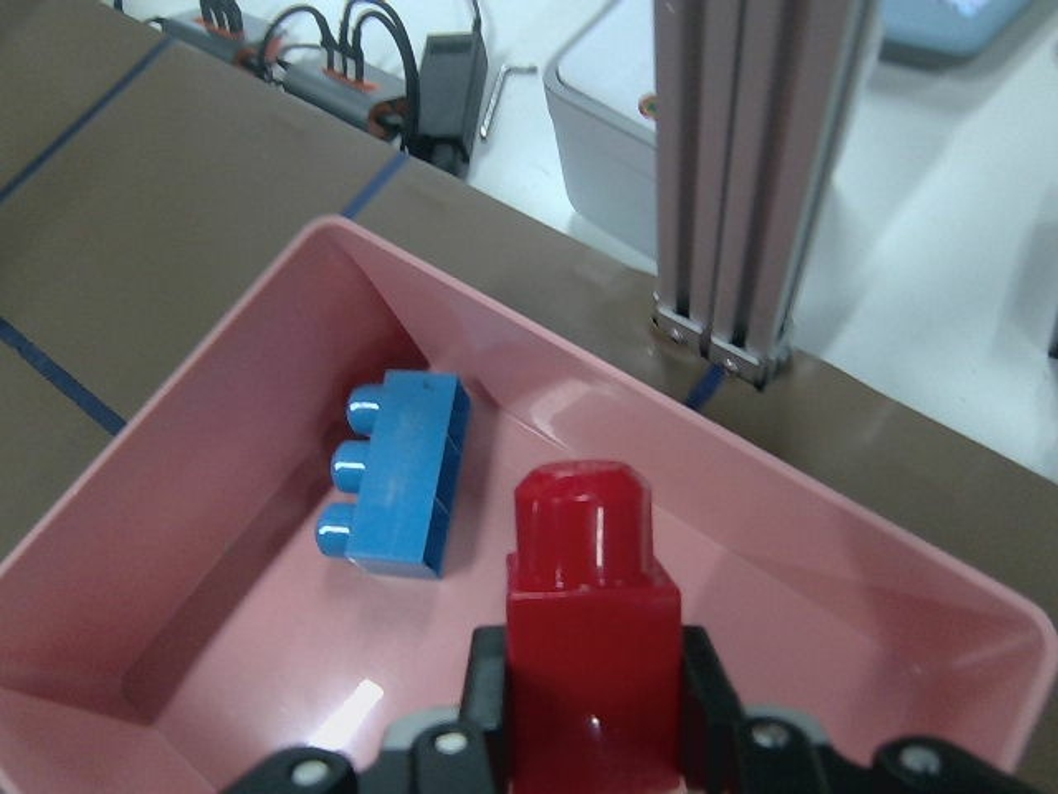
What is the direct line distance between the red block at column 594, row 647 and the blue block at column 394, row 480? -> 24.3cm.
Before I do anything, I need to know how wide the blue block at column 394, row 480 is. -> 6.1cm.
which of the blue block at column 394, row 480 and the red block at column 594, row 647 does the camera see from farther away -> The blue block.
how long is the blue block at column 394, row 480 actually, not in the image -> 9.9cm.
